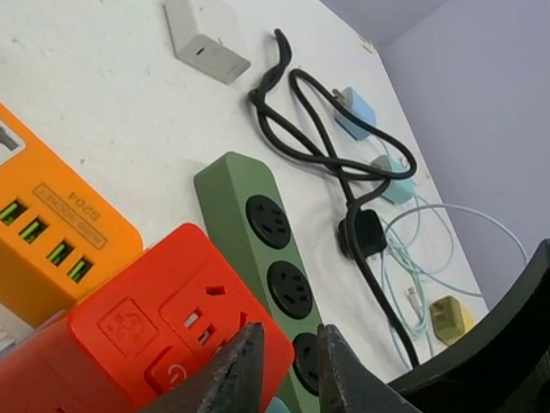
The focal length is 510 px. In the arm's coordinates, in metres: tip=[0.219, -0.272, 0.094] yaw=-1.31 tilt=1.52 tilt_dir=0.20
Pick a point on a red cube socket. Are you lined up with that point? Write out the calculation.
Red cube socket: at (158, 320)
Where the gripper would land if lowered vertically: (288, 337)
Gap right in the picture ≈ -0.032 m
Gap up in the picture ≈ -0.001 m
Picture right, in the arm's axes = (cos(yaw), sin(yaw)) = (cos(-1.31), sin(-1.31)) = (0.258, -0.966)
Picture up, in the arm's axes = (-sin(yaw), cos(yaw)) = (0.966, 0.258)
Move = gap right × picture right + gap up × picture up = -0.032 × (0.258, -0.966) + (-0.001) × (0.966, 0.258) = (-0.009, 0.031) m
Goal = tip + move = (0.219, -0.272) + (-0.009, 0.031) = (0.210, -0.241) m
Distance to move = √((-0.009)² + 0.031²) = 0.032 m
Lined up (within 0.02 m)? 0.032 ≥ 0.02, so no
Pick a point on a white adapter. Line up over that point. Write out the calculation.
White adapter: at (208, 39)
Where the gripper would land if lowered vertically: (288, 337)
Gap right in the picture ≈ -0.001 m
Gap up in the picture ≈ 0.267 m
Picture right, in the arm's axes = (cos(yaw), sin(yaw)) = (cos(-1.31), sin(-1.31)) = (0.258, -0.966)
Picture up, in the arm's axes = (-sin(yaw), cos(yaw)) = (0.966, 0.258)
Move = gap right × picture right + gap up × picture up = -0.001 × (0.258, -0.966) + 0.267 × (0.966, 0.258) = (0.258, 0.070) m
Goal = tip + move = (0.219, -0.272) + (0.258, 0.070) = (0.477, -0.202) m
Distance to move = √(0.258² + 0.070²) = 0.267 m
Lined up to begin with (within 0.02 m)? 0.267 ≥ 0.02, so no
